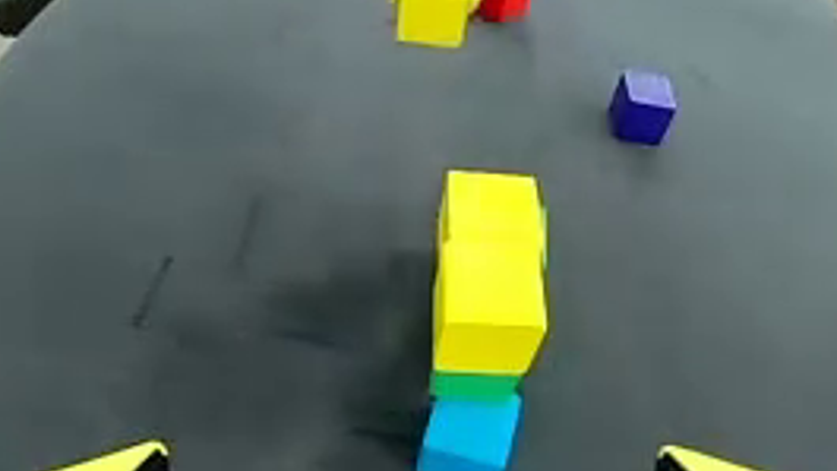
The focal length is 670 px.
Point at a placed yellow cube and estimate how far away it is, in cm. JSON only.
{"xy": [487, 207], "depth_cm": 22.2}
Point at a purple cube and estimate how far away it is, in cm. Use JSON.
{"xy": [642, 105], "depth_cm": 36.5}
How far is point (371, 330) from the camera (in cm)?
28.7
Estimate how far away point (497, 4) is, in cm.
44.7
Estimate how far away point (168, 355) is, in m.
0.27
